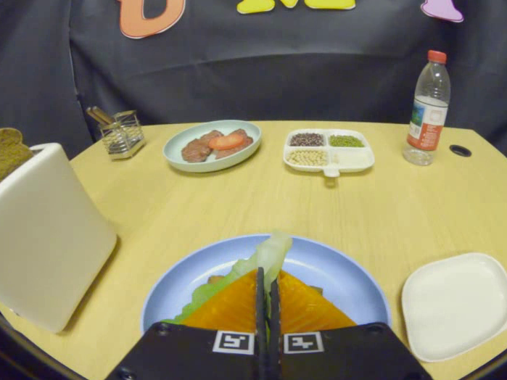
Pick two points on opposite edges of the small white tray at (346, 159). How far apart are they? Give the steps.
True span ~ 16.7 cm
Edge pixels: (283, 152), (373, 154)
Apparent span = sqrt((373 - 283)**2 + (154 - 152)**2) = 90 px
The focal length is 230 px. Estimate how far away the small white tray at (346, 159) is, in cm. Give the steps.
Distance from the camera = focal length * true span / apparent span = 230 * 16.7 / 90 = 42.7 cm
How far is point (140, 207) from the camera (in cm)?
32.1
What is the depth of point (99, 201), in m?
0.332
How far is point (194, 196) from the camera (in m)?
0.344
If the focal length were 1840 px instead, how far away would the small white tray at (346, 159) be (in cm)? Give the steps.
Distance from the camera = focal length * true span / apparent span = 1840 * 16.7 / 90 = 341.4 cm
